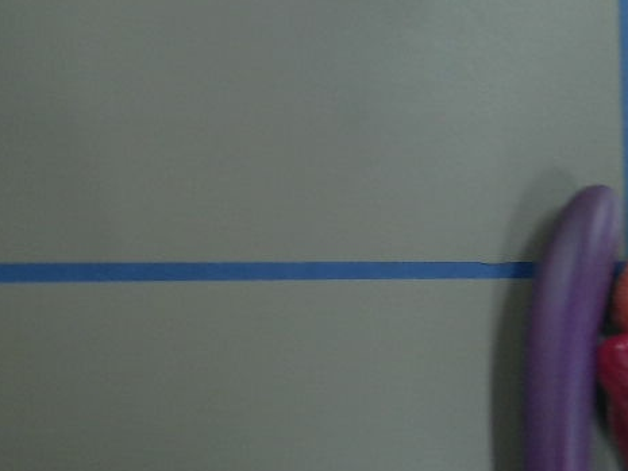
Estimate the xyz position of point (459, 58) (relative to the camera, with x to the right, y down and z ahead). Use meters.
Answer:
(0.073, -0.088, 0.316)

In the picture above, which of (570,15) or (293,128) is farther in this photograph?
(570,15)

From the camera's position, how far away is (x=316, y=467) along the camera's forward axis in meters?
0.29

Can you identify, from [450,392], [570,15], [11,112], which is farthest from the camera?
[570,15]

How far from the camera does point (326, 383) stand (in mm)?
292

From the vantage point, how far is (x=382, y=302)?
300mm

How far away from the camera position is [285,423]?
0.29 m

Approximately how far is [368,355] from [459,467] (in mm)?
71

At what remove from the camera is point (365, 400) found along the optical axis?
0.29 meters

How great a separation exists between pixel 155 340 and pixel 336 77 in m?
0.15

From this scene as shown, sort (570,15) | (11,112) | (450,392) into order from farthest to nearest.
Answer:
(570,15) > (450,392) > (11,112)

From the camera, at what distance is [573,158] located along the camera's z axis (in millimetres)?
323

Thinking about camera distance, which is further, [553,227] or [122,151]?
[553,227]

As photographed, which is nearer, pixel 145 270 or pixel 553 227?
pixel 145 270

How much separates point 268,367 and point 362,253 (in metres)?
0.07

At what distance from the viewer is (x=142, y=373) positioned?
0.28m

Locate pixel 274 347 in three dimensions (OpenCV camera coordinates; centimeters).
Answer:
(-1.8, 5.2, 28.9)

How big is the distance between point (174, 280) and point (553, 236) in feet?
0.60

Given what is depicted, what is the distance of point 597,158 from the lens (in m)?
0.33

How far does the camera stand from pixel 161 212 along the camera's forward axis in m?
0.29

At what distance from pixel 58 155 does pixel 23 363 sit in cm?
9.2

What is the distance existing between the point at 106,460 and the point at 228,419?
56mm

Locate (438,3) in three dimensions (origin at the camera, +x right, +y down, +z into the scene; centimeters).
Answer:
(6.2, -11.5, 31.7)
